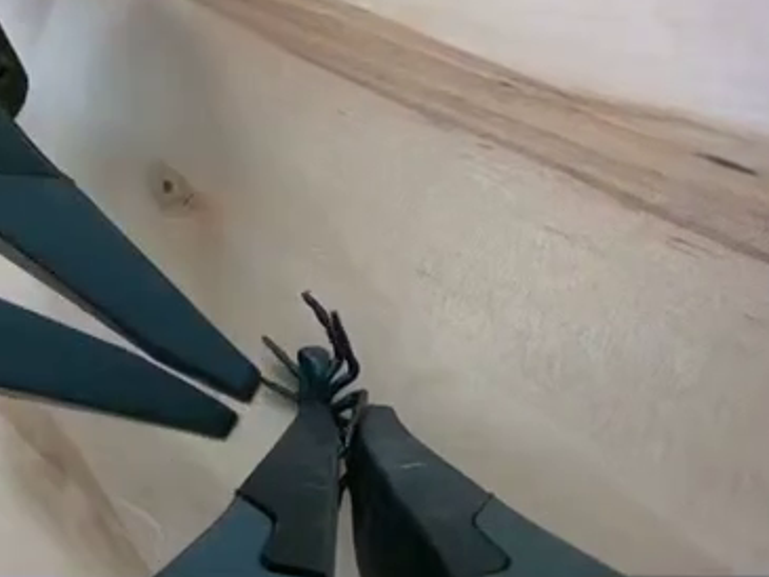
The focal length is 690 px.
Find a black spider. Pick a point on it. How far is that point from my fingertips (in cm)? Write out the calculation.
Where the fingertips would meet: pixel (357, 448), depth ≈ 10.9 cm
Black spider: pixel (325, 369), depth ≈ 12.0 cm
Ahead = object depth - fingertip depth = 12.0 - 10.9 = 1.1 cm
Right of the fingertips ≈ -0.5 cm
Down from the fingertips ≈ -1.2 cm
Straight-line distance = √(ahead² + right² + down²) = √(1.1² + (-0.5)² + (-1.2)²) = 1.7 cm
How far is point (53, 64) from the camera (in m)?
0.175
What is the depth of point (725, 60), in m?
0.091
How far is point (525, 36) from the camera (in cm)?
10.7
